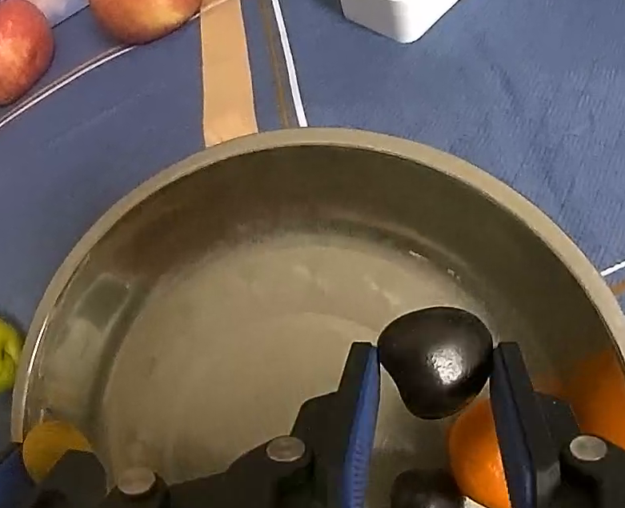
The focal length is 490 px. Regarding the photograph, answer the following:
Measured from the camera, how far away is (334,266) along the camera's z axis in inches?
7.26

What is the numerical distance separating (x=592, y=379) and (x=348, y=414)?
8.5 cm

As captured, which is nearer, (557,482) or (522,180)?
(557,482)

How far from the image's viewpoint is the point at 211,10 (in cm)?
26.2

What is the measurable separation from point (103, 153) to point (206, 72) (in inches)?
2.72

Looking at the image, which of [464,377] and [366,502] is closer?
[464,377]

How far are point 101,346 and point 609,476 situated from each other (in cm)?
19.0

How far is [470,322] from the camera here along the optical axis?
0.366ft

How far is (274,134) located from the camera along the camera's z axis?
177 mm

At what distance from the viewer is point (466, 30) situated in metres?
0.212

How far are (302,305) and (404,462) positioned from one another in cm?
6.8

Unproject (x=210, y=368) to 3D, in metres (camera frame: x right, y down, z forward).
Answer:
(-0.041, 0.044, 0.187)

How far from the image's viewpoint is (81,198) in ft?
0.771

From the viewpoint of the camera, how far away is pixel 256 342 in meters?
0.185

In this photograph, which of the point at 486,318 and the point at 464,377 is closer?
the point at 464,377

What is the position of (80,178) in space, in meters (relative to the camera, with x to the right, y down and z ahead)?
(-0.127, -0.037, 0.241)

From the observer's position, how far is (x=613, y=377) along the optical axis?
0.395 feet

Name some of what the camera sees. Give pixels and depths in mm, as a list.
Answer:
- orange (476,454): 124 mm
- glossy black fruit (438,362): 107 mm
